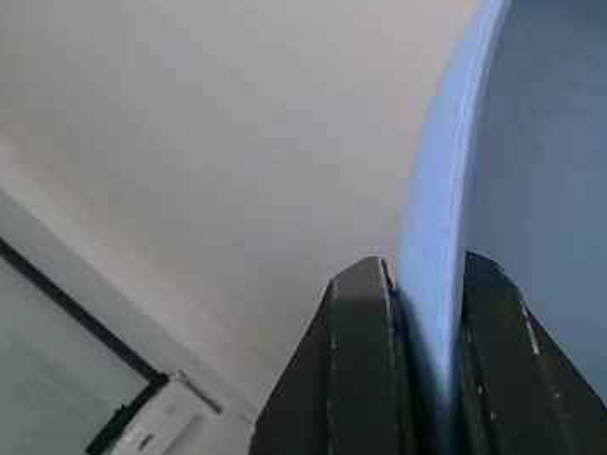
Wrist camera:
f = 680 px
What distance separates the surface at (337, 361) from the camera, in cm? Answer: About 6.7 centimeters.
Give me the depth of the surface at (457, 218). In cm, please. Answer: Looks like 7.5 centimeters.
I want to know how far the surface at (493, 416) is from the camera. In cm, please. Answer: The surface at (493, 416) sits about 6.1 centimeters away.
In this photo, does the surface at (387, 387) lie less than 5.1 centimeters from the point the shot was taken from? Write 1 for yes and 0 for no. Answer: 0
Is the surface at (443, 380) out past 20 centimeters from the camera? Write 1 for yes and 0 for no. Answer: 0
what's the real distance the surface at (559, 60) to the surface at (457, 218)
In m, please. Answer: Somewhere around 0.088 meters.
